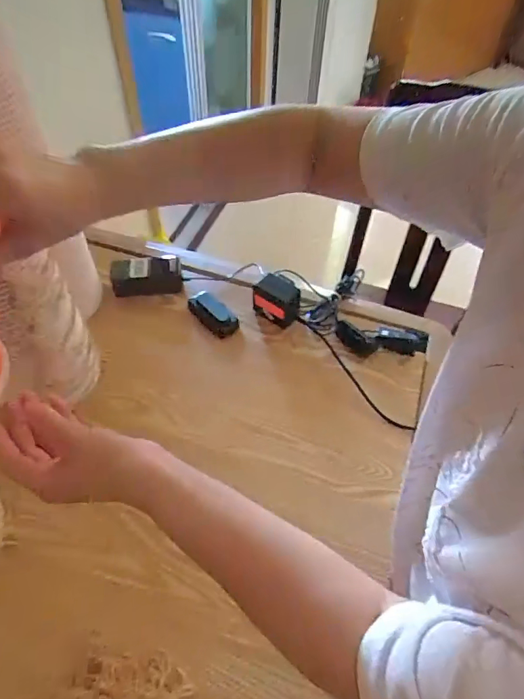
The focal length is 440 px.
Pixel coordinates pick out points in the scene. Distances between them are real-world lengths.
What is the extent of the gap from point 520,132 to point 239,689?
577mm

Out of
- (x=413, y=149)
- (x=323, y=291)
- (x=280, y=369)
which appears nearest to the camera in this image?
(x=413, y=149)

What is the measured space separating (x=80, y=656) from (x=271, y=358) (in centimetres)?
47.5

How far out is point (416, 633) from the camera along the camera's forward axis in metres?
0.288

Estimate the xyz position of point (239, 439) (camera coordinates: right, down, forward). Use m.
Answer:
(-0.034, 0.137, 0.672)

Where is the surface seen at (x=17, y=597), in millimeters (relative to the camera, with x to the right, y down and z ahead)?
(-296, 300, 539)

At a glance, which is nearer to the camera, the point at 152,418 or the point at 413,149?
the point at 413,149

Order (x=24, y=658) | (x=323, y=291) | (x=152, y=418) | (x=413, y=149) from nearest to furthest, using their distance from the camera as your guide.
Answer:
(x=413, y=149) → (x=24, y=658) → (x=152, y=418) → (x=323, y=291)

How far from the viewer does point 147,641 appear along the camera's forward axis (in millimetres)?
515

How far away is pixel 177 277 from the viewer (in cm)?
86.1

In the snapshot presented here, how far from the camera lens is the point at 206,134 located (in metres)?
0.361

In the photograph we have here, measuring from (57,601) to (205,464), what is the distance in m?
0.241

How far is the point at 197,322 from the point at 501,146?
0.590 metres

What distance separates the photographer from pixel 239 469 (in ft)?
2.109

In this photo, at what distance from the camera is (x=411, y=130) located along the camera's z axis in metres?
0.329

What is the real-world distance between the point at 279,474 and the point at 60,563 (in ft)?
0.999

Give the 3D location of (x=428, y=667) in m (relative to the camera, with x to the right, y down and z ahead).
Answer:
(0.101, 0.194, 0.272)

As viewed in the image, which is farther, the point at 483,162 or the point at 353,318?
the point at 353,318

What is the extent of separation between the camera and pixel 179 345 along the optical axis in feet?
2.531

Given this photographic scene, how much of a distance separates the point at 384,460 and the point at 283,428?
158 millimetres

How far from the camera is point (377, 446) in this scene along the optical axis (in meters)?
0.671

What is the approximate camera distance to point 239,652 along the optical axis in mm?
511

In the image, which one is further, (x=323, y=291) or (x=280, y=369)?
(x=323, y=291)
